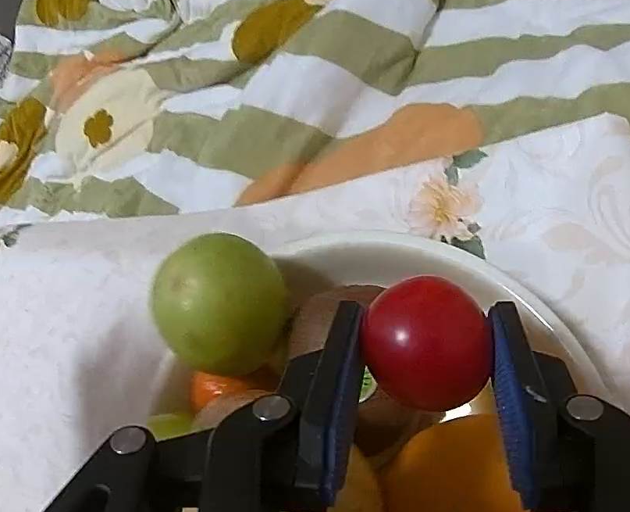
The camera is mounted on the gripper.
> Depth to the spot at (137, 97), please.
72.5 cm
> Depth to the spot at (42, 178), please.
84.4 cm
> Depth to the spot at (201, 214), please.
32.3 cm
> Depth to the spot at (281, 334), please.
17.5 cm
